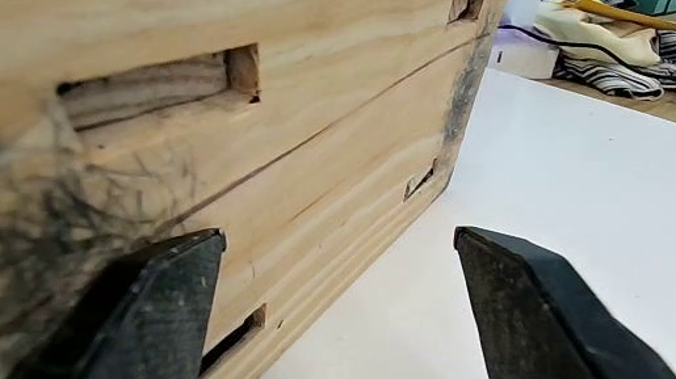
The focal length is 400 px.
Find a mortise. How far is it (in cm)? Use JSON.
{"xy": [120, 96], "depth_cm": 7.0}
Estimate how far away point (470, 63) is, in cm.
19.9
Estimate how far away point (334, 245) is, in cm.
16.0
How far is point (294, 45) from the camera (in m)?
0.095
